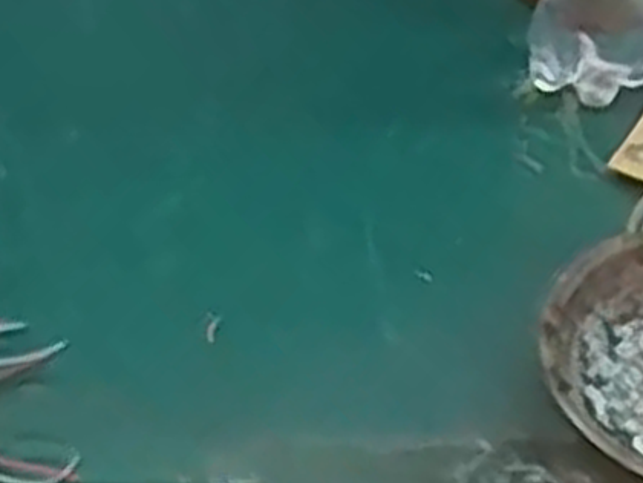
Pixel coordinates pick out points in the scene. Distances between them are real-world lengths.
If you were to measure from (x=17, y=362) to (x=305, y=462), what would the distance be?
0.435 feet

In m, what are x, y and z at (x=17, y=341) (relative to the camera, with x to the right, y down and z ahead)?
(-0.136, 0.045, 0.538)

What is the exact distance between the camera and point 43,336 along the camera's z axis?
53.9cm

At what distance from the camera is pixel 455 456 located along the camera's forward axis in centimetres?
49.4

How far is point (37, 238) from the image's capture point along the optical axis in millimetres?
588

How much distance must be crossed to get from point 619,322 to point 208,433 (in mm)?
178

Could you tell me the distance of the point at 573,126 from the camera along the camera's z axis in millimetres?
621

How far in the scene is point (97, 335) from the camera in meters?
0.546

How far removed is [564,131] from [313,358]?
18.5 cm

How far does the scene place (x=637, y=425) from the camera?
1.572 ft

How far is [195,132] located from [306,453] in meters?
0.207

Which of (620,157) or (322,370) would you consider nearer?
(322,370)

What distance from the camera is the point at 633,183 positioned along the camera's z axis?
58.7 cm

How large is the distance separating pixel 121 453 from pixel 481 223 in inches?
7.80

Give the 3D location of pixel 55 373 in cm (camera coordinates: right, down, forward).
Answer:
(-11.7, 5.8, 53.2)

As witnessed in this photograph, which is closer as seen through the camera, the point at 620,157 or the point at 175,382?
the point at 175,382

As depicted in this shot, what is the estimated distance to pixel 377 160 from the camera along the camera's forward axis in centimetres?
61.3

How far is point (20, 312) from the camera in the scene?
0.548m

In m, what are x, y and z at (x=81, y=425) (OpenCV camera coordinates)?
(-0.102, 0.079, 0.516)

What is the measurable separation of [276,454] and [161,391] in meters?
0.061
